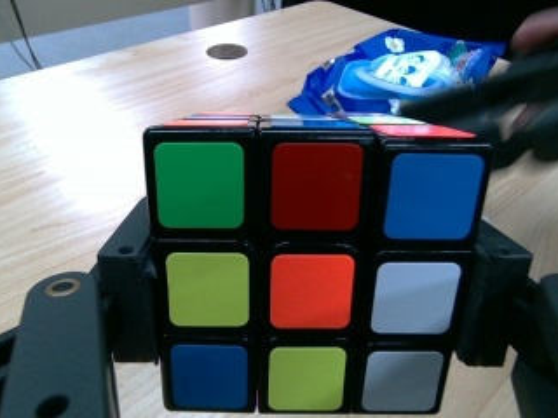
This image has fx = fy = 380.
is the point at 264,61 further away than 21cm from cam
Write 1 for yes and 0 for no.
1
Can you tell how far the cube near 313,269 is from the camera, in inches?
about 2.9in
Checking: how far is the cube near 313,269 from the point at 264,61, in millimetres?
about 403mm
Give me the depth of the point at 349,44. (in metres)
about 0.481m
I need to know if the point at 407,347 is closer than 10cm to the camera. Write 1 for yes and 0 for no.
1
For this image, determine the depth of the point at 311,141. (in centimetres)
about 7.0cm
